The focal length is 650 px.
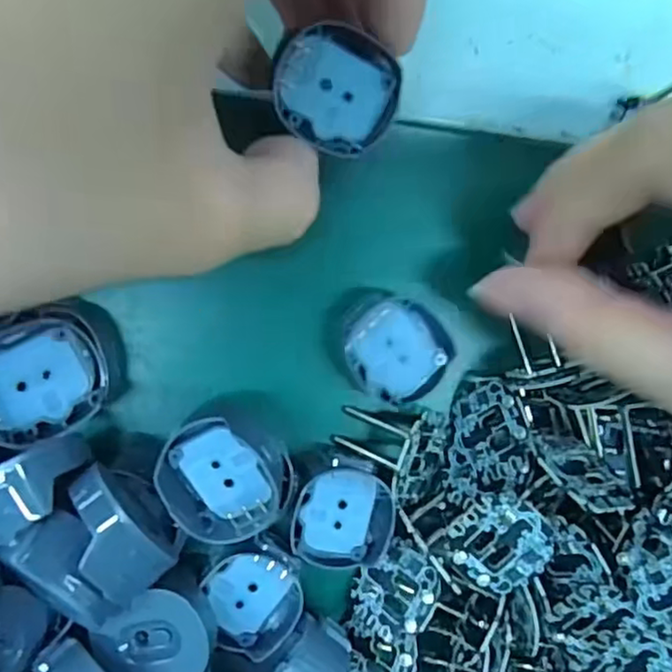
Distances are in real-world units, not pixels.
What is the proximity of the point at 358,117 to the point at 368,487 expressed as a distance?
0.290 feet

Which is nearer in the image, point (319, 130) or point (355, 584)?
point (319, 130)

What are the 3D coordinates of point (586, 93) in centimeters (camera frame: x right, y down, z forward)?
(6.5, -6.3, 16.9)

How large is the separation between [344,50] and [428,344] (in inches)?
2.79

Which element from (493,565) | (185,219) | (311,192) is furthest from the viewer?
(493,565)

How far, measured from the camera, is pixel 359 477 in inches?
6.31

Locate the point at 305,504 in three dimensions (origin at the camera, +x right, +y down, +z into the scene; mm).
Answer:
(-8, 41, 159)

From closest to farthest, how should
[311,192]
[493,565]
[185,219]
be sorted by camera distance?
[185,219]
[311,192]
[493,565]

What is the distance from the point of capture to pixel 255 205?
0.357 feet

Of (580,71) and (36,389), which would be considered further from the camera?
(580,71)

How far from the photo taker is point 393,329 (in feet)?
0.526

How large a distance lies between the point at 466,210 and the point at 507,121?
24 mm

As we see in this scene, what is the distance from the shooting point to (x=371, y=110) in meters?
0.142

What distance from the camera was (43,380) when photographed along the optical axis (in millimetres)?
140

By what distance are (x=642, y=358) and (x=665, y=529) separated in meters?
0.053

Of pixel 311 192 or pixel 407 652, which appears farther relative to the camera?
pixel 407 652

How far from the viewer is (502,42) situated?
166mm

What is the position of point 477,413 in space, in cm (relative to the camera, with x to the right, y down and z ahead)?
(3.6, 2.0, 16.3)

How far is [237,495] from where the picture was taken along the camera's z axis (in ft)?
0.486

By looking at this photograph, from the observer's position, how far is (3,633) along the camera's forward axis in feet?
0.455

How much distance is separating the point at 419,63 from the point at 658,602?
0.453 feet

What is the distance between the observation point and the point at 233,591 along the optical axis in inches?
6.29
